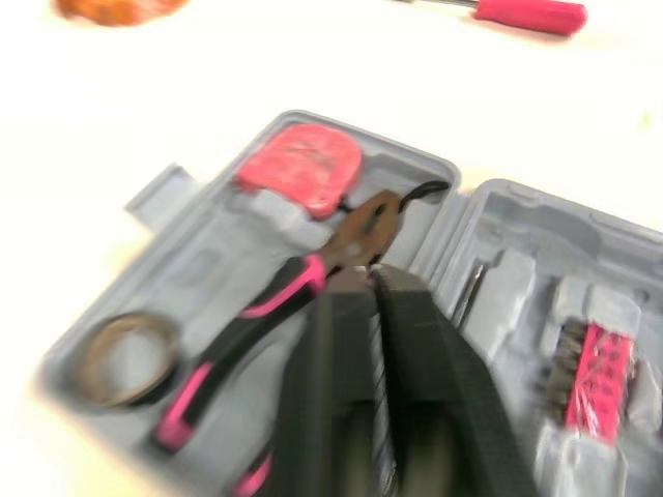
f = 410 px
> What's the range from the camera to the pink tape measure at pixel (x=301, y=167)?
8.9 in
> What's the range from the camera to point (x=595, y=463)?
5.6 in
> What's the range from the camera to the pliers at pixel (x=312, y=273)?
7.4 in
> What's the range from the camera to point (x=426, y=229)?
8.0 in
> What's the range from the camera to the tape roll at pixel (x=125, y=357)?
6.9 in
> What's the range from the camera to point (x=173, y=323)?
7.3 in
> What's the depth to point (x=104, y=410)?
6.2 in
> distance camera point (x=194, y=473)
5.8 in
